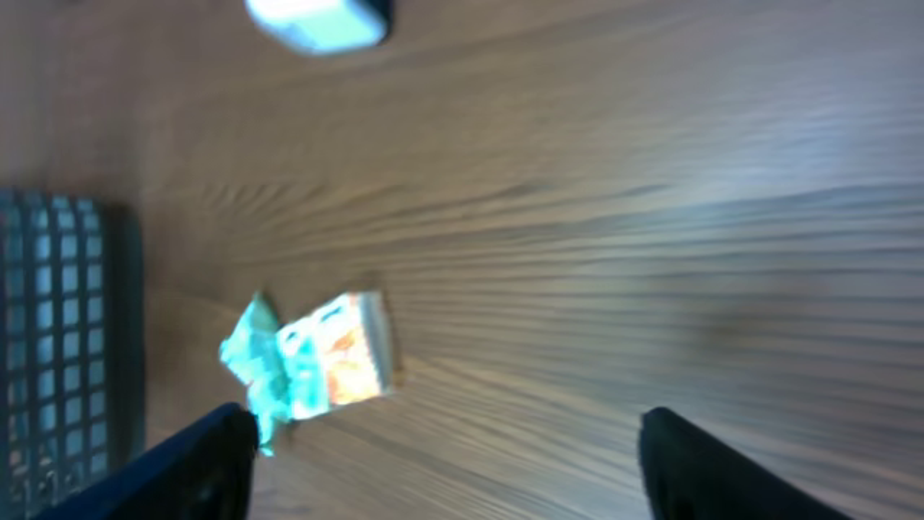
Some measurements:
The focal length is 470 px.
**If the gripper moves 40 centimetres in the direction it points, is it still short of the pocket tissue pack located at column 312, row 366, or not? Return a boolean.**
false

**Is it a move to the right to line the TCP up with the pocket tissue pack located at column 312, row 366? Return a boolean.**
false

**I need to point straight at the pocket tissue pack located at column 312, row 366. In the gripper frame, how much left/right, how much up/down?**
11.1 centimetres left, 14.9 centimetres down

